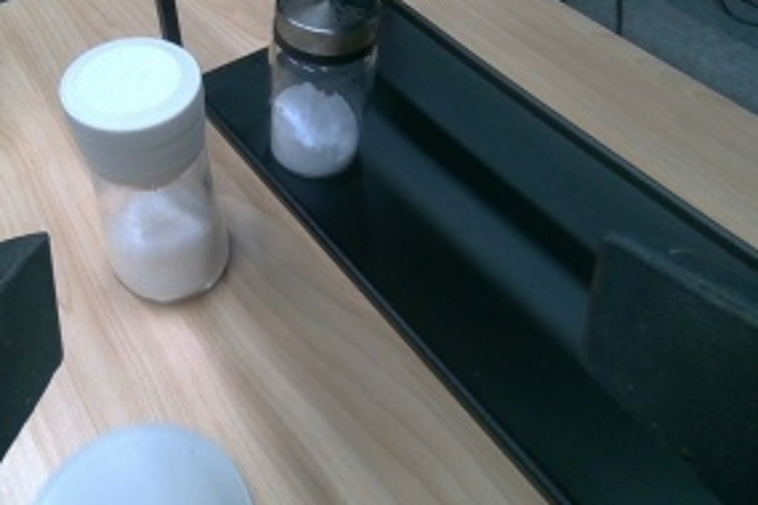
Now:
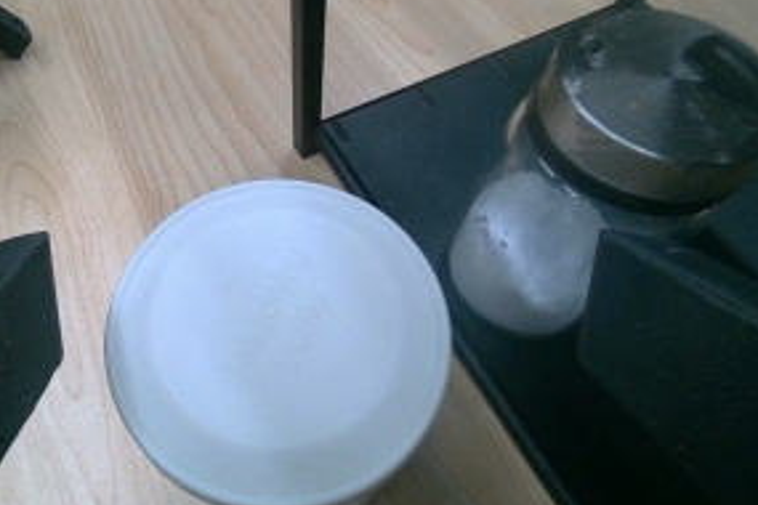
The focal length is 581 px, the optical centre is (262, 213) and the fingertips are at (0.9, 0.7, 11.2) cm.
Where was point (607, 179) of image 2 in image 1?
[311, 50]
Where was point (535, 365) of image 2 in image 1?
[329, 194]
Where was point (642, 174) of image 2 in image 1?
[322, 41]
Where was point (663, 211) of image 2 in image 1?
[344, 61]
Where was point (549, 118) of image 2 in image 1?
[280, 31]
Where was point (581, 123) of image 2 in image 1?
[293, 21]
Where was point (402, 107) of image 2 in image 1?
[242, 67]
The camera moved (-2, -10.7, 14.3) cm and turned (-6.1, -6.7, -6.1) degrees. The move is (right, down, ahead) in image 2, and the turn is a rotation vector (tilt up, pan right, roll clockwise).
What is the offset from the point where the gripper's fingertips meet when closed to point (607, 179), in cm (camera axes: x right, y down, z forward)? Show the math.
In image 1: (311, 50)
Lens distortion: small
Corrected for the turn = (311, 50) rotated by (6.1, 6.7, 6.1) degrees = (405, -13)
Shift in x = 405 - 607 = -202 px
Pixels from centre = 405 - 262 = 143 px
Depth = (focal length * move right - pixels from centre * move ahead) / shift = (581 * (-2) - 143 * 14.3) / (-202) = (-1162 - 2044.9) / (-202) = -3206.9 / (-202) = 15.9 cm
Right of the camera = (x - centre x) * depth / focal length = (607 - 262) * 15.9 / 581 = 9.4 cm
Down from the camera = (y - centre y) * depth / focal length = (179 - 213) * 15.9 / 581 = -0.9 cm
From the fingertips = (right, down, depth) - fingertips = (9.4, -0.9, 15.9) - (0.9, 0.7, 11.2) = (8.5, -1.6, 4.7) cm
Would the fingertips close on that exact spot? no
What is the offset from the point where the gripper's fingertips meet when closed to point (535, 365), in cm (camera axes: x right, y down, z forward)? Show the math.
In image 1: (329, 194)
Lens distortion: small
Corrected for the turn = (329, 194) rotated by (6.1, 6.7, 6.1) degrees = (405, 142)
Shift in y = 142 - 365 = -223 px
Pixels from centre = 142 - 213 = -71 px
Depth = (focal length * move down - pixels from centre * move ahead) / shift = (581 * (-10.7) - (-71) * 14.3) / (-223) = (-6216.7 - (-1015.3)) / (-223) = -5201.4 / (-223) = 23.3 cm
Right of the camera = (x - centre x) * depth / focal length = (535 - 262) * 23.3 / 581 = 10.9 cm
Down from the camera = (y - centre y) * depth / focal length = (365 - 213) * 23.3 / 581 = 6.1 cm
From the fingertips = (right, down, depth) - fingertips = (10.9, 6.1, 23.3) - (0.9, 0.7, 11.2) = (10.0, 5.4, 12.1) cm
Would the fingertips close on that exact spot? no
